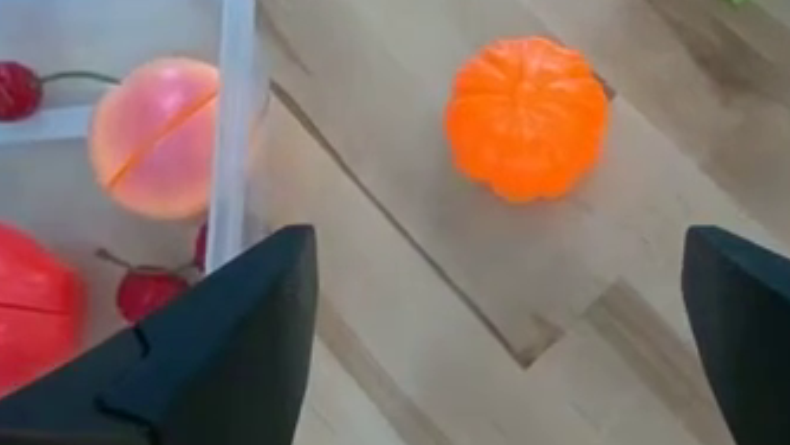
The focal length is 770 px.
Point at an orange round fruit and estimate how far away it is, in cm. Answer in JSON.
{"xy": [526, 119], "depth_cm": 23.3}
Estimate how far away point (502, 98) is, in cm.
23.6
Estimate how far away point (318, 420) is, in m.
0.253
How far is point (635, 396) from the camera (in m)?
0.241
